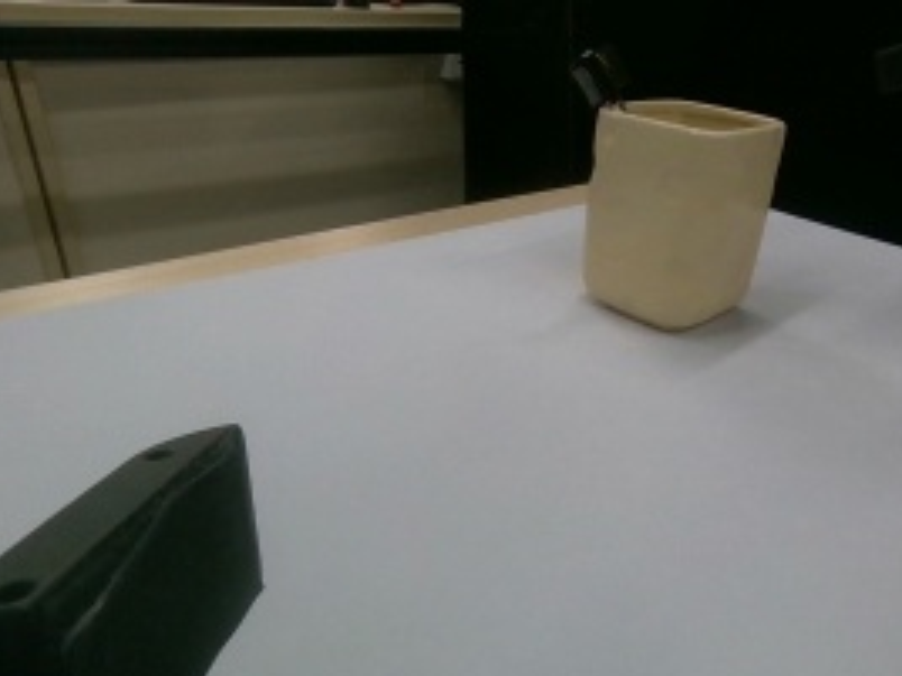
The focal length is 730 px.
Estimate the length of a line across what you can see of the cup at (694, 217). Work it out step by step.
True span ~ 9.8 cm
Opposite edges: (587, 200), (763, 229)
Span in pixels = sqrt((763 - 587)**2 + (229 - 200)**2) = 178 px
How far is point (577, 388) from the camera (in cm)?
34.7
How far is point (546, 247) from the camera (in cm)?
51.9
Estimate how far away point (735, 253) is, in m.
0.397
